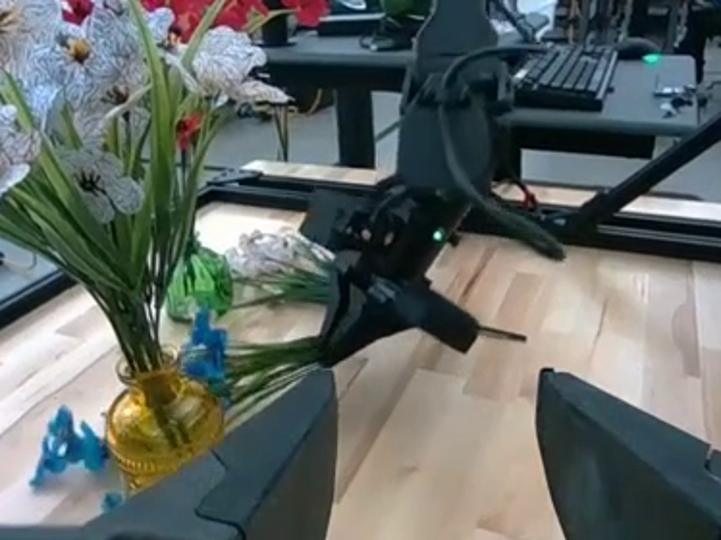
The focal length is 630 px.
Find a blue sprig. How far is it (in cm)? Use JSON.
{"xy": [66, 448], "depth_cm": 44.0}
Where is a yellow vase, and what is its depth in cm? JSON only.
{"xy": [166, 415], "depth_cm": 33.2}
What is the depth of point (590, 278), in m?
0.650
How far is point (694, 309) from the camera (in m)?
0.587
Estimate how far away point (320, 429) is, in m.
0.087
